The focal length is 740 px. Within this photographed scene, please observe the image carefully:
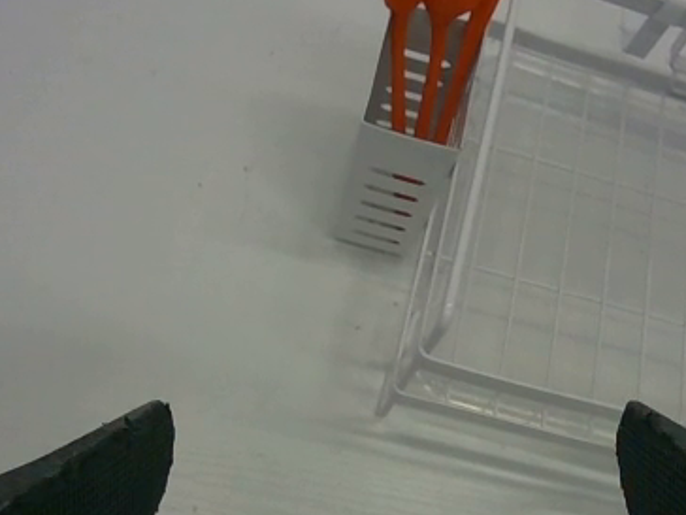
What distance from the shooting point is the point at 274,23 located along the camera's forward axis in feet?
1.707

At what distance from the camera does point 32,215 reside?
17.13 inches

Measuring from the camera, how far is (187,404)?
1.292 feet

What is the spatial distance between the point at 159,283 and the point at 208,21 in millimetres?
193

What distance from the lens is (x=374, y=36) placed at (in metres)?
0.527

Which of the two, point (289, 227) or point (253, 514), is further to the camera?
point (289, 227)

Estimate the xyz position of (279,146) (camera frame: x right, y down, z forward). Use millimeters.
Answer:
(-38, -68, 475)

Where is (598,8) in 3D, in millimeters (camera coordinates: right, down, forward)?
(199, -192, 570)

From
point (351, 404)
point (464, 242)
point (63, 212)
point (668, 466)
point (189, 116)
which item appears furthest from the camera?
point (189, 116)

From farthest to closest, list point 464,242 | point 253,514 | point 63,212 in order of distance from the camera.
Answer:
1. point 63,212
2. point 253,514
3. point 464,242

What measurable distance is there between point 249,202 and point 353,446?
0.523 feet

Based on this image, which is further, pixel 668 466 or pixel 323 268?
pixel 323 268

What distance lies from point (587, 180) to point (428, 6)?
0.611 feet

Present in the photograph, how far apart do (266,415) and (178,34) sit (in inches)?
10.29

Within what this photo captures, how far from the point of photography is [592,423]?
40.9cm

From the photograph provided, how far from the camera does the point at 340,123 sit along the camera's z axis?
488 mm

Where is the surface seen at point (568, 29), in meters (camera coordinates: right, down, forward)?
(0.170, -0.171, 0.554)

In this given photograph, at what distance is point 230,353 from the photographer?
0.409 metres

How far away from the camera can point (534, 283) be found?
0.448 metres

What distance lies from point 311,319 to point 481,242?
0.119 meters

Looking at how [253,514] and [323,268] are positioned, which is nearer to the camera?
[253,514]

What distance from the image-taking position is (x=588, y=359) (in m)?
0.430
